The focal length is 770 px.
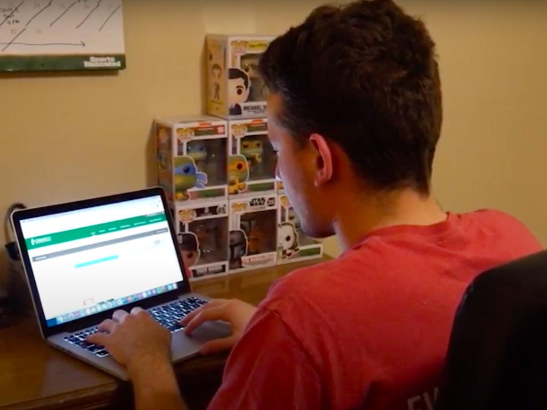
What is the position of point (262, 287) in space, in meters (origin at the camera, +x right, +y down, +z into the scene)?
(-0.02, 0.18, 1.66)

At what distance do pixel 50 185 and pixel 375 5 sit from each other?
0.86 m

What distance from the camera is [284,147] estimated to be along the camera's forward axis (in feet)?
3.59

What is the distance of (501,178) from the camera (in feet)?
7.51

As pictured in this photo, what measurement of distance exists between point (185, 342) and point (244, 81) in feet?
1.99

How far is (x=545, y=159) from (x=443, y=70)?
518mm

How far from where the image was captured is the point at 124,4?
161 centimetres

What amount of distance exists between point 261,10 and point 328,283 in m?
1.02

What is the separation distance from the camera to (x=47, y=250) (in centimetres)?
142

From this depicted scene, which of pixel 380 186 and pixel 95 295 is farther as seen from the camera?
pixel 95 295

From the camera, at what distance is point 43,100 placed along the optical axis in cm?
157

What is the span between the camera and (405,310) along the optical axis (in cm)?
93

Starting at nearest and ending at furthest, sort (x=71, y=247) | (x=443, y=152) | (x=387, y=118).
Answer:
(x=387, y=118), (x=71, y=247), (x=443, y=152)

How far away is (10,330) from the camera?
4.73ft

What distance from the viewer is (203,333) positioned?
1393mm

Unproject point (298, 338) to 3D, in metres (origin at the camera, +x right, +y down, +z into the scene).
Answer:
(0.03, 0.15, 0.88)

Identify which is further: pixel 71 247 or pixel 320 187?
pixel 71 247

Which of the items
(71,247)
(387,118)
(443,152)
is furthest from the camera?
(443,152)

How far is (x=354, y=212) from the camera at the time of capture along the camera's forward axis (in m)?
1.04

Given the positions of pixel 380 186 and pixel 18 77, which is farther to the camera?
pixel 18 77

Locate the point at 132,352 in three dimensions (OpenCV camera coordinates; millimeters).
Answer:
(-228, 239, 1251)

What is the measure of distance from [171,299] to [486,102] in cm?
113

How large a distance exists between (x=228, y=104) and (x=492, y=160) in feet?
3.10
